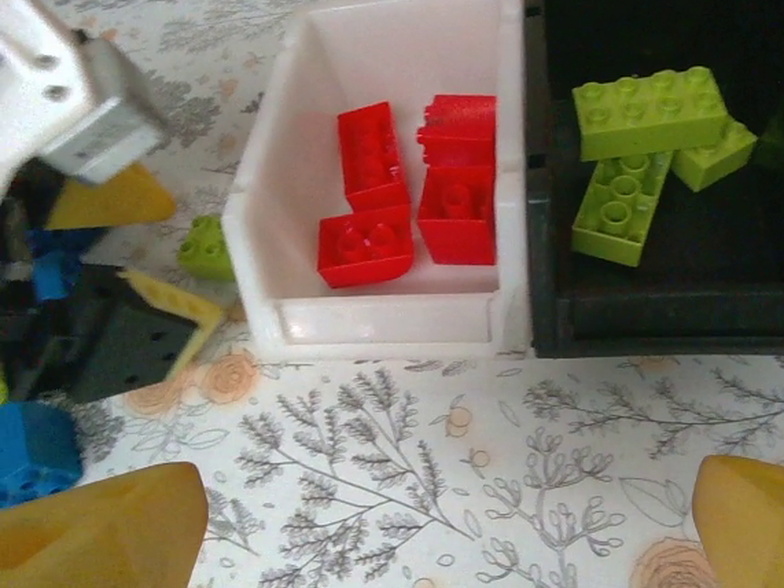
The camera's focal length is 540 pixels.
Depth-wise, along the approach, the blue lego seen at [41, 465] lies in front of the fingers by 0.113 m.
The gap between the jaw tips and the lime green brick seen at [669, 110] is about 0.208 m.
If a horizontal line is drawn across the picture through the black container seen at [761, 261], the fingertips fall below it.
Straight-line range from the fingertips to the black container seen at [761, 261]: 0.213 m.
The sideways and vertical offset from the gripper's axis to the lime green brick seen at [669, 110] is 0.101 m to the right and 0.041 m up.
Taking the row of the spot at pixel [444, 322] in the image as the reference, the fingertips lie below it.
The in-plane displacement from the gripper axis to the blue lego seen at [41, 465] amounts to 0.181 m to the left and 0.103 m down.
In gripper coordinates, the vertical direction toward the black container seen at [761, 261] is down.
